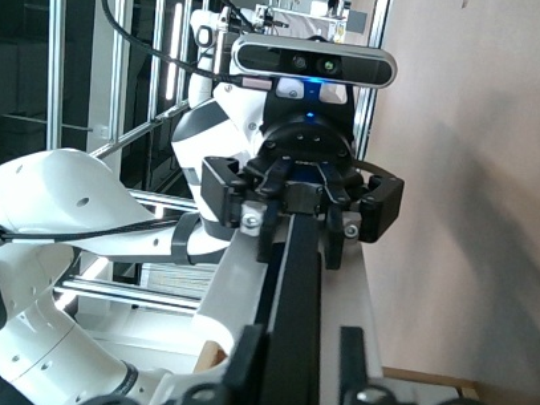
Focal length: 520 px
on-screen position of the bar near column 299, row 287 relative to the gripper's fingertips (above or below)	above
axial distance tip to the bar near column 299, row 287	2.9 centimeters
